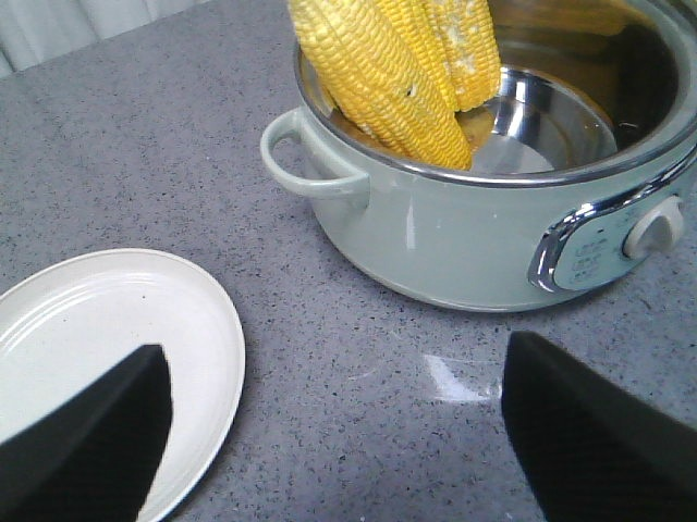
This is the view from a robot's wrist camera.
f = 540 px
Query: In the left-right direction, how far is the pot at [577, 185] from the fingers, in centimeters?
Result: I'd say 11.5cm right.
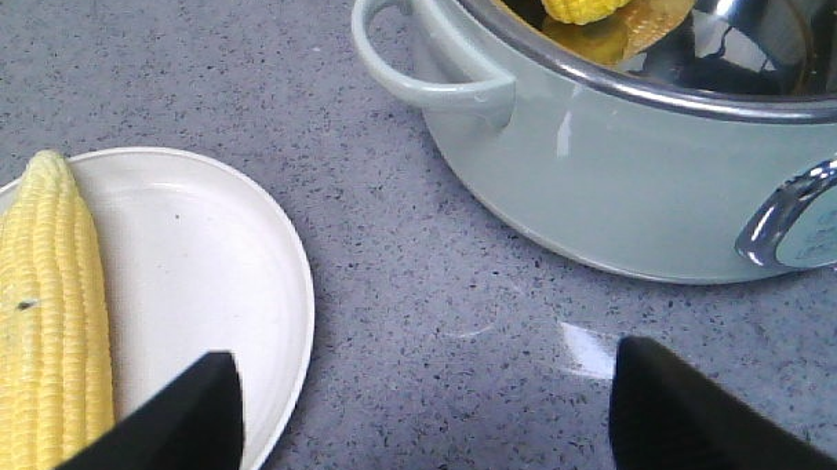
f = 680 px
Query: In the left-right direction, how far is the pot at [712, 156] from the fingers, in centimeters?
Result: I'd say 9.3cm right.
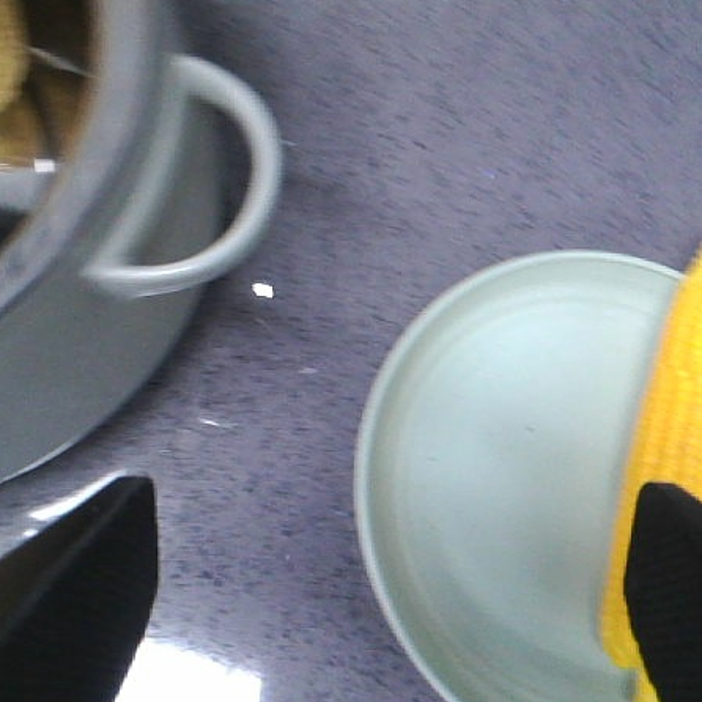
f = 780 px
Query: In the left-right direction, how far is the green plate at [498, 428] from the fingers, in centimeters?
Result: I'd say 4.2cm right.
